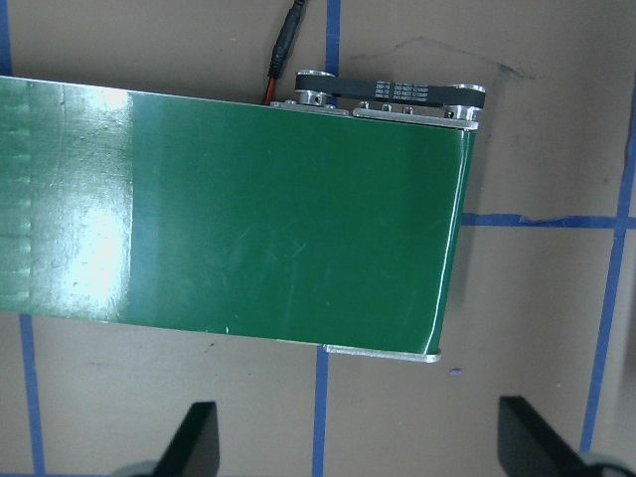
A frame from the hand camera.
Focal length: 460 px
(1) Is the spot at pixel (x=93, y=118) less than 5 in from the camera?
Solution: No
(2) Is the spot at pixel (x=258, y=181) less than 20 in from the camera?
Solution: Yes
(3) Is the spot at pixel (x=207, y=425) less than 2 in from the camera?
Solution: No
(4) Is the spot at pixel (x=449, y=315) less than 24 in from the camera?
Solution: Yes
